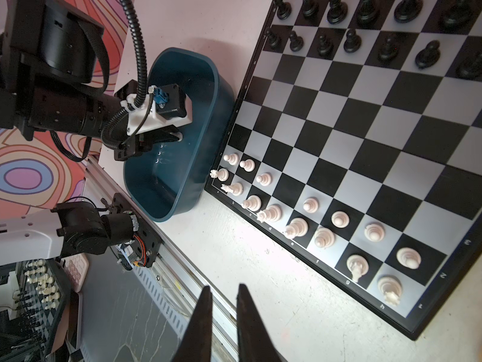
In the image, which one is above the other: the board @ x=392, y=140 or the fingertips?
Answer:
The board @ x=392, y=140 appears above the fingertips in the image.
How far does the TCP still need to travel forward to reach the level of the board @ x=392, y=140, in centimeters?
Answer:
About 12.6 cm, forward only.
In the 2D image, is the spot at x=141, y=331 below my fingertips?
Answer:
Yes.
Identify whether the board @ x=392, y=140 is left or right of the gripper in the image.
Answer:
The answer is right.
